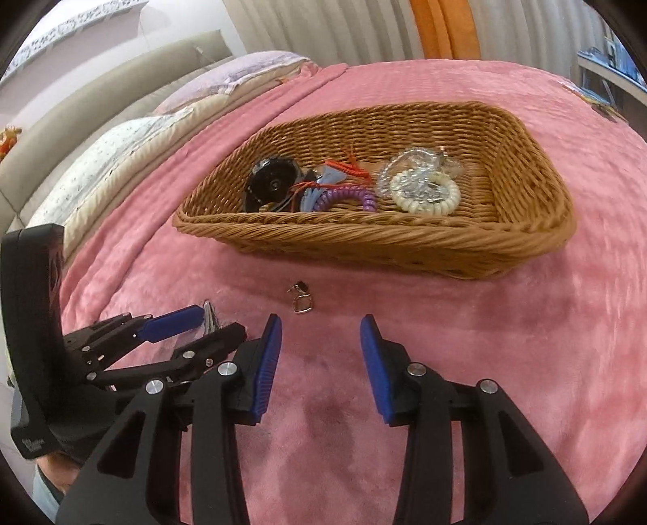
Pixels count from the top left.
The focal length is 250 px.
### please estimate depth for the spot at pixel x=210, y=404
In millimeters, please. Format: JSON
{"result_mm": 59}

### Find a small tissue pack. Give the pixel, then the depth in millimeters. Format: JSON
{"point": null, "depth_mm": null}

### What's the z-distance of the wicker basket located at x=404, y=242 from the camera, in millimeters? Format: JSON
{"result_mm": 98}

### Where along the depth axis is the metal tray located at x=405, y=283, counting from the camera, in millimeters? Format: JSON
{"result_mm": null}

### I want to know how far the spot at pixel x=479, y=269 is from the camera. In millimeters, please. Format: JSON
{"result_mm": 115}

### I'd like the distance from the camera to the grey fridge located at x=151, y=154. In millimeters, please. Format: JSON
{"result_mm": null}

